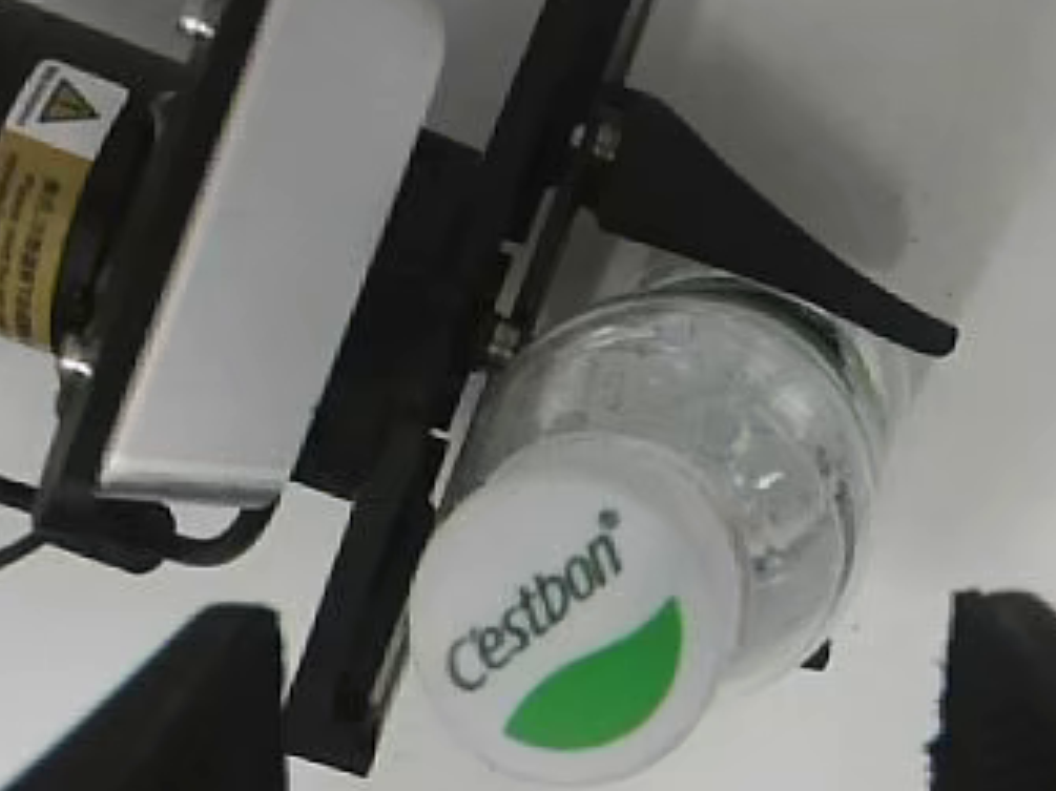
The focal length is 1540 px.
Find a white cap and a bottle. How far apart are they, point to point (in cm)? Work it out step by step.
White cap: pixel (578, 594), depth ≈ 14.4 cm
Bottle: pixel (663, 490), depth ≈ 14.8 cm
Gap in the image plane ≈ 1.2 cm
Depth gap = 14.8 − 14.4 = 0.4 cm
Total distance = √(gap in the image plane² + depth gap²) = √(1.2² + 0.4²) = 1.3 cm
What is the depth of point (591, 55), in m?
0.26
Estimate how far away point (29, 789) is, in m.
0.09
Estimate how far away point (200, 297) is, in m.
0.18
